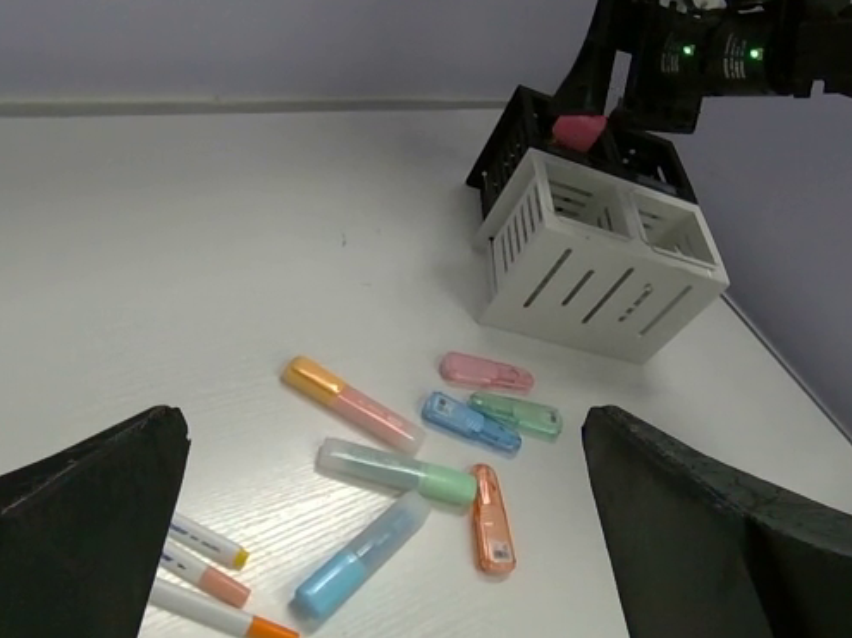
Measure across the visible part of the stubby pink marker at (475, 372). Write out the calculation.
True span ≈ 8.7 cm
Edges: (439, 365), (532, 385)
Span in pixels = sqrt((532 - 439)^2 + (385 - 365)^2) = 95 px
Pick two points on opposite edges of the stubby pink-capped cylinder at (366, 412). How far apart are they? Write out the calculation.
True span ≈ 11.6 cm
Edges: (287, 365), (418, 444)
Span in pixels = sqrt((418 - 287)^2 + (444 - 365)^2) = 153 px
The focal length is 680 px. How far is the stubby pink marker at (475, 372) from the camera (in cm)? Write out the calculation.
Depth = focal length * true span / span in pixels = 680 * 8.7 / 95 = 62.3 cm
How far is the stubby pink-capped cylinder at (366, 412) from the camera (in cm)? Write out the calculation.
Depth = focal length * true span / span in pixels = 680 * 11.6 / 153 = 51.6 cm
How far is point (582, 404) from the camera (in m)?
0.618
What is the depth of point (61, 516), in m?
0.100
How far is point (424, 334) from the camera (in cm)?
59.7
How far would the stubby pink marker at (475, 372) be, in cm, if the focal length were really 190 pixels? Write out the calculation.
Depth = focal length * true span / span in pixels = 190 * 8.7 / 95 = 17.4 cm
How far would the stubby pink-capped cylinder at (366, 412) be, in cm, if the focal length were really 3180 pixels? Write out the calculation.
Depth = focal length * true span / span in pixels = 3180 * 11.6 / 153 = 241.1 cm
